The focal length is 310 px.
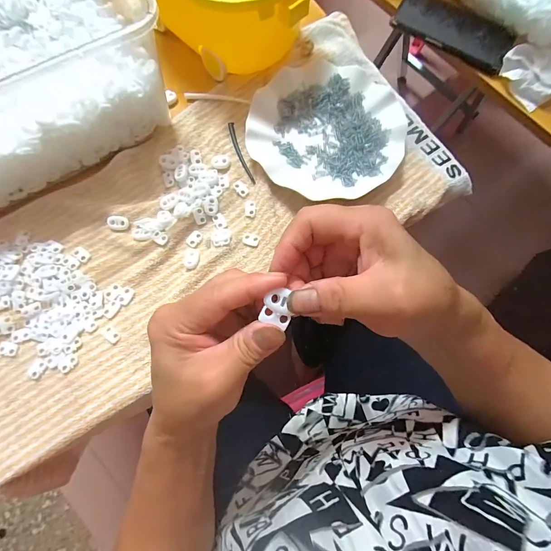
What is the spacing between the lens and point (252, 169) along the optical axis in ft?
1.237

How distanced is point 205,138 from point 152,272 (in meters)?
0.177

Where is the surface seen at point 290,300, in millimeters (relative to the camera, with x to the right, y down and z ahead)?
(9, 14, 179)

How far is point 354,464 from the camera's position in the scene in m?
0.242

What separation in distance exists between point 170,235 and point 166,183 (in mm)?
69

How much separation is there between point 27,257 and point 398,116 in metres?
0.453

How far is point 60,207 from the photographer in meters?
0.363

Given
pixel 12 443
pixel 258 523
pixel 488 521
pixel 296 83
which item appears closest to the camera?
pixel 488 521

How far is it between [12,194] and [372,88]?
43.5cm

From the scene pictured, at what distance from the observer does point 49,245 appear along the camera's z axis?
345mm

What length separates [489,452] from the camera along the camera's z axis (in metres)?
0.220

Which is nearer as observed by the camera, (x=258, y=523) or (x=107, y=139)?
(x=258, y=523)

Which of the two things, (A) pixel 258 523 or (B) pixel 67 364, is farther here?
(B) pixel 67 364

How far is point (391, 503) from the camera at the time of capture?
19.9cm

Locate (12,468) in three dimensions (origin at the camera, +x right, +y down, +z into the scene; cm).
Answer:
(-24.9, 18.2, 29.6)

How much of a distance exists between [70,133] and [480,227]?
1285mm

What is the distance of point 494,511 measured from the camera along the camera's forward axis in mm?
170

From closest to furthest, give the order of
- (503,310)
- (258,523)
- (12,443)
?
1. (258,523)
2. (12,443)
3. (503,310)

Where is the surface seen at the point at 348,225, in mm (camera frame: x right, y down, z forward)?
(42, -29, 177)

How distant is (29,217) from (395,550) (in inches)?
17.75

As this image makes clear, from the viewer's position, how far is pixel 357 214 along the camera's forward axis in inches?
7.00

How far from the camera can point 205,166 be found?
373 mm

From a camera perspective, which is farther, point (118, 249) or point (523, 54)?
point (523, 54)
